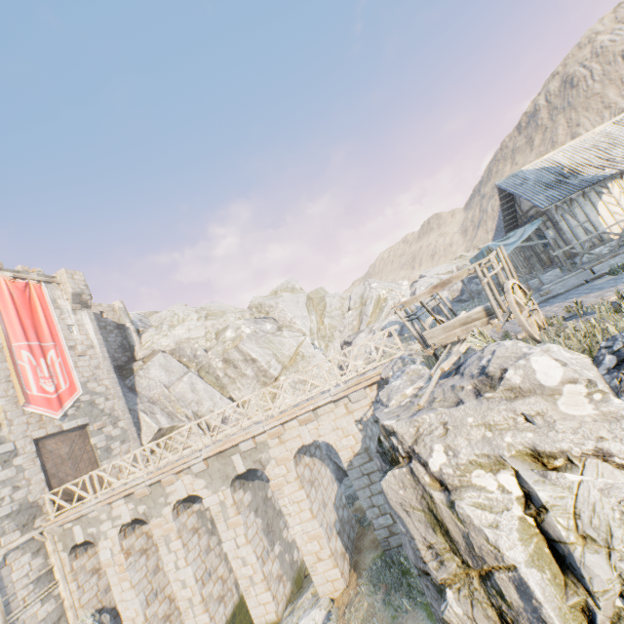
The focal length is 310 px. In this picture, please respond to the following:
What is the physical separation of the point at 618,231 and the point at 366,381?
15.8 m

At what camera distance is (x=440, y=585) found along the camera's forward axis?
4109 mm

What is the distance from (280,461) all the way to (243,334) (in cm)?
2136

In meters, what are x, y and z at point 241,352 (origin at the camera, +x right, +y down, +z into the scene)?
(-6.96, 3.98, 30.70)

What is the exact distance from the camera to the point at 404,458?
3.79 m

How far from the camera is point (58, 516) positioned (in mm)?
14625

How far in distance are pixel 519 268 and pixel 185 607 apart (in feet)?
93.1

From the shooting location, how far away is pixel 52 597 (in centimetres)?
1374

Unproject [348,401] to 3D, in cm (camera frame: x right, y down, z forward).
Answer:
(139, 340, 1188)

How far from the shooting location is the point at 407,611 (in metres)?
9.09

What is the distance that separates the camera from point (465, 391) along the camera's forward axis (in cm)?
341

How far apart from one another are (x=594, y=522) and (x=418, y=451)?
4.84ft

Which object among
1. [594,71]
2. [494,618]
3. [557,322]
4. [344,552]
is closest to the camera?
[494,618]

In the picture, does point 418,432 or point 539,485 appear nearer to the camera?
point 539,485

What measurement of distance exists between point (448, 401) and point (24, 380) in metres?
21.5

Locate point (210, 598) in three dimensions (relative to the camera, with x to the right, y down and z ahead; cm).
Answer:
(-430, 1207, 1316)

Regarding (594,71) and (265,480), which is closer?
(265,480)

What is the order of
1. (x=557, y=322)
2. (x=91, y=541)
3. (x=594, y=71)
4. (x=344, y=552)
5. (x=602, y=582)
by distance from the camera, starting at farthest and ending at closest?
(x=594, y=71), (x=91, y=541), (x=344, y=552), (x=557, y=322), (x=602, y=582)

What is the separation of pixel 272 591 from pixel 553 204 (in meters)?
22.2

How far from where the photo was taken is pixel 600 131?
18031mm

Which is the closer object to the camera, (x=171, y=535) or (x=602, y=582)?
(x=602, y=582)

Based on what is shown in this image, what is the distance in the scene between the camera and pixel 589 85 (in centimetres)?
7212

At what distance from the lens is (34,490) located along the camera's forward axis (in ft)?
49.0
